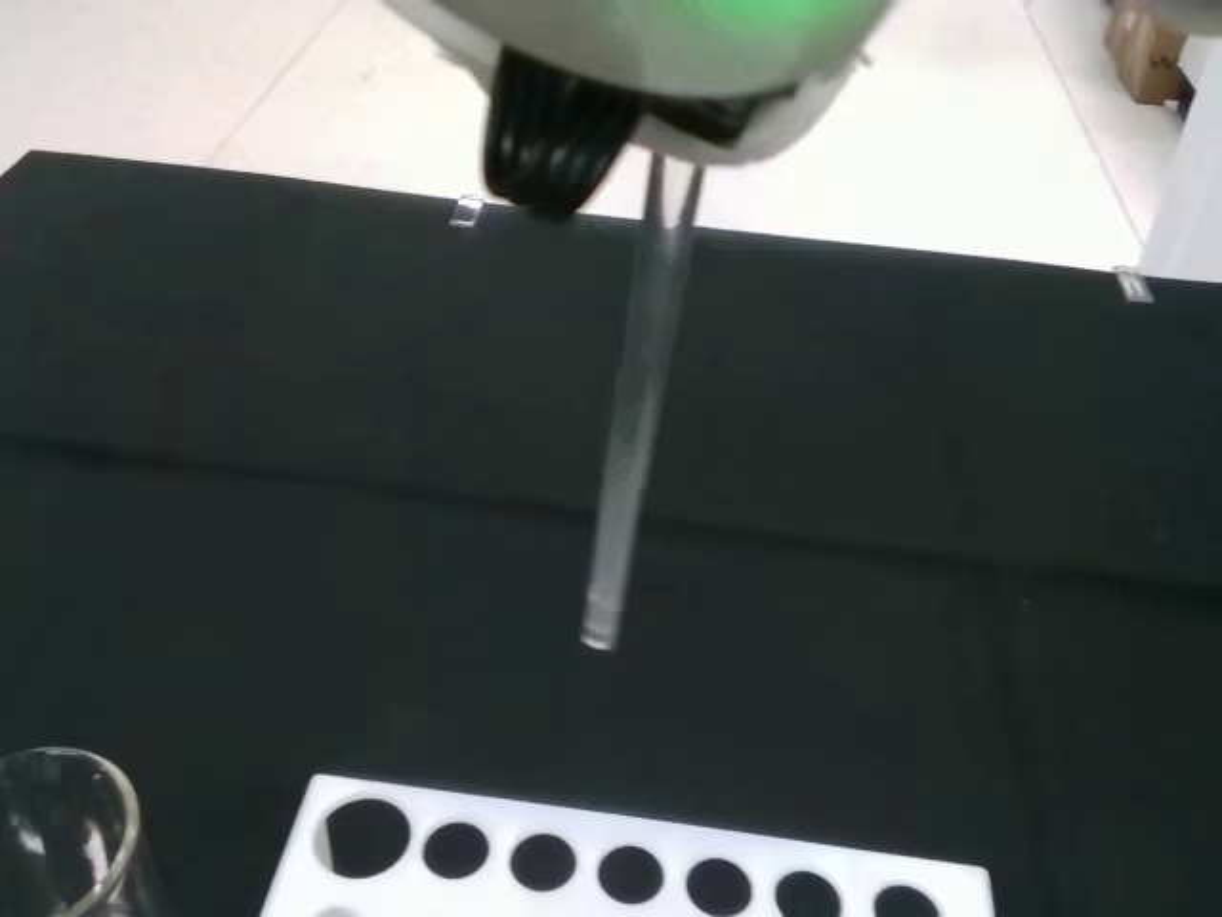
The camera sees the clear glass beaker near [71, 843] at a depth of 40.9 cm.
